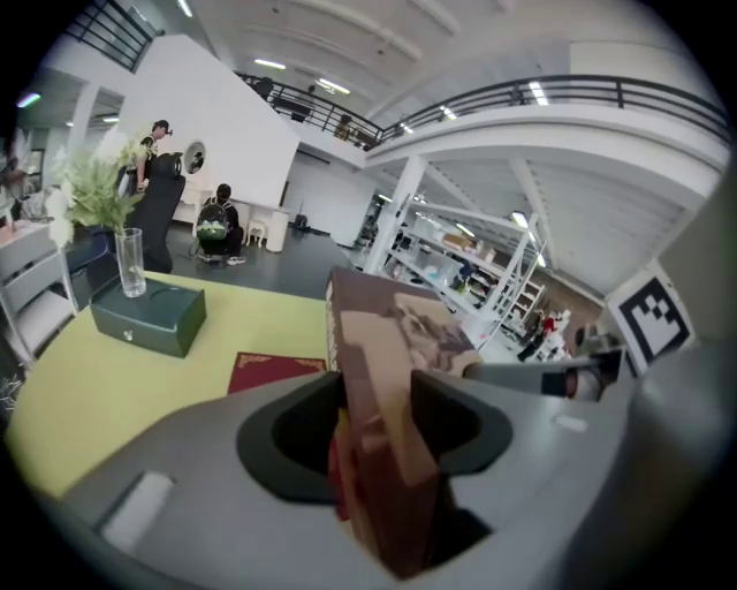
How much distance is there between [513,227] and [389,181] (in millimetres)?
4463

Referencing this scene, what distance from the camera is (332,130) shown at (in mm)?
3610

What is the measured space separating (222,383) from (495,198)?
4463mm

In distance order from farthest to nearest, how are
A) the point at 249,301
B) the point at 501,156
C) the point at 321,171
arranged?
1. the point at 321,171
2. the point at 501,156
3. the point at 249,301

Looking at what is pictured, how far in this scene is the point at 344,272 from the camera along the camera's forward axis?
15.0 centimetres

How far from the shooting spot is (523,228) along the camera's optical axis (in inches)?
44.05

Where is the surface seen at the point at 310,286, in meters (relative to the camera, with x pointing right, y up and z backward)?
(-0.797, 0.021, -2.232)

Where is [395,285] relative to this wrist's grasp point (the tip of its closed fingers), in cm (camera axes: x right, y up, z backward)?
(1.6, 5.6, -5.5)

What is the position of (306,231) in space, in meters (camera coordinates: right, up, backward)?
(-2.050, 1.838, -5.273)

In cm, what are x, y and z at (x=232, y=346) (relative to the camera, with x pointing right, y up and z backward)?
(-30.3, -12.8, -31.1)

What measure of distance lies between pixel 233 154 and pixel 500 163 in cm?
408.4

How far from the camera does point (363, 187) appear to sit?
5465 mm

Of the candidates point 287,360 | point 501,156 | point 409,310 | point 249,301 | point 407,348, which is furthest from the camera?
point 501,156

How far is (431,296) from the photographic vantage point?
17.8cm

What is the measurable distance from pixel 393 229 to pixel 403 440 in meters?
2.92

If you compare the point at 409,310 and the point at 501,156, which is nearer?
the point at 409,310

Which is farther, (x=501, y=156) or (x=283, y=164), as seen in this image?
(x=283, y=164)

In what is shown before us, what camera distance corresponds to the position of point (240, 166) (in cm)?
209.0

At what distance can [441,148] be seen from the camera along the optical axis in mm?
1883

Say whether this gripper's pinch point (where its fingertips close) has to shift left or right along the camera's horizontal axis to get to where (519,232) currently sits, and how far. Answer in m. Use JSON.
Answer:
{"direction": "right", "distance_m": 1.269}

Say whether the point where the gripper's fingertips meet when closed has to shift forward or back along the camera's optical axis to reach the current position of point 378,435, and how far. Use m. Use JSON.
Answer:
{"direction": "back", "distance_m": 0.032}

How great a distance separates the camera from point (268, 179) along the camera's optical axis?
2.42m

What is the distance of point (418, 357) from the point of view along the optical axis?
12.0 centimetres

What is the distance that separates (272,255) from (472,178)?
151.81 inches

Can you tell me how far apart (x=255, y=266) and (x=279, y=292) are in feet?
2.18

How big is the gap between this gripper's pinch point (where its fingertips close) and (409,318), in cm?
5.0
